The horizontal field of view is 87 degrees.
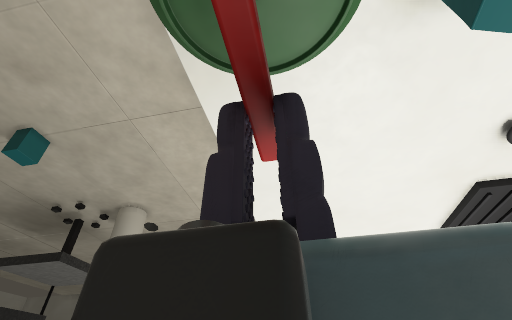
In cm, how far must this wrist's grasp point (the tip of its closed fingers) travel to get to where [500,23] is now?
21.2

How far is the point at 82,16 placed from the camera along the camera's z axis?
103.5 cm

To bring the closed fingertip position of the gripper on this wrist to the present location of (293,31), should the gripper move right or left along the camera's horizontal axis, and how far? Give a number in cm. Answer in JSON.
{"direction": "right", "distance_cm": 2.6}

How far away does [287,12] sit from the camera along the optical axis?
16.2 centimetres

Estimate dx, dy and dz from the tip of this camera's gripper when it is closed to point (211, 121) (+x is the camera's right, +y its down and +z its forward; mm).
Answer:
(-68, -41, 312)

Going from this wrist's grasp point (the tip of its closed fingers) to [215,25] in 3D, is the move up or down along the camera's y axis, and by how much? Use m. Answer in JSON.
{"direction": "up", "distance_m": 0.063}

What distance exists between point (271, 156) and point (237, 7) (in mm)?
69

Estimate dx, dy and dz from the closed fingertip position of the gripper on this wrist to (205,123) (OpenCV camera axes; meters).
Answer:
(-0.276, -0.181, 1.369)

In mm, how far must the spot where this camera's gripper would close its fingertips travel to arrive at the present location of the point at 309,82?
283

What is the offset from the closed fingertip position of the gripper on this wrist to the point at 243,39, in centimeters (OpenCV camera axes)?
(-0.1, -1.8, -3.2)

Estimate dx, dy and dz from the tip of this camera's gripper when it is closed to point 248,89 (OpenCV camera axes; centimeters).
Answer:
(0.0, -0.6, -1.7)

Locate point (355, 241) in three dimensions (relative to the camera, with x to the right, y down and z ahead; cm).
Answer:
(2.1, 1.7, 5.6)

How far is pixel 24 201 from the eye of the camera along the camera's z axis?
83.05 inches

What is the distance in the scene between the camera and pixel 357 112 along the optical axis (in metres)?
0.42

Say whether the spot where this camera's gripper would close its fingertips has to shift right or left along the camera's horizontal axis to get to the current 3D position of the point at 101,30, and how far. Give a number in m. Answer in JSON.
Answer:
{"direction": "left", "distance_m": 0.616}

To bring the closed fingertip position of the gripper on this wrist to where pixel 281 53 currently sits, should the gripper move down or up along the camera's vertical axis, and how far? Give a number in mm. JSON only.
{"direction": "up", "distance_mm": 52}

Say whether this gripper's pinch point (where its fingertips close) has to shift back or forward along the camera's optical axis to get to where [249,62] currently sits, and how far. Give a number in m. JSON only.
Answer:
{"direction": "back", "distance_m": 0.026}

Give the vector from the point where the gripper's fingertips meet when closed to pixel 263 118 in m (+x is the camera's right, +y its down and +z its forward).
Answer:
(0.006, 0.003, -0.006)
